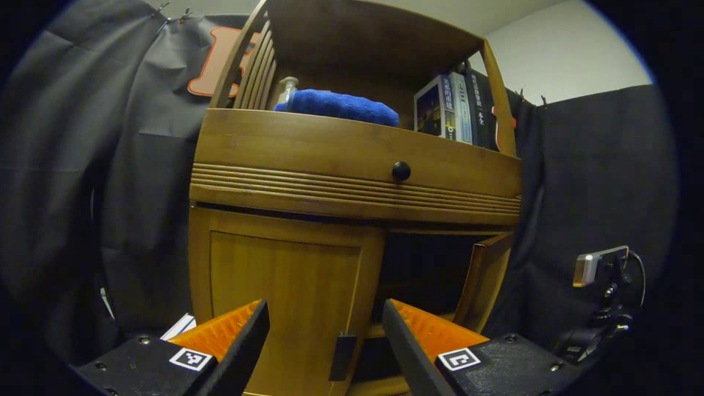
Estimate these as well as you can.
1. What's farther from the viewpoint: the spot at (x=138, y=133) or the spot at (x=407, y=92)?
It's the spot at (x=407, y=92).
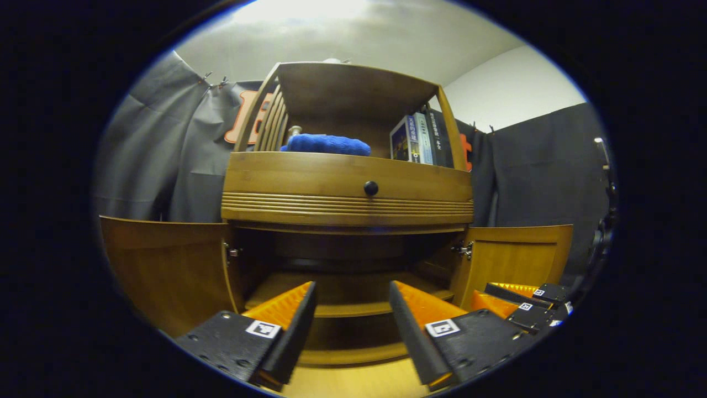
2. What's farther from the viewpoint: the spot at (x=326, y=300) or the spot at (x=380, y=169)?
It's the spot at (x=326, y=300).
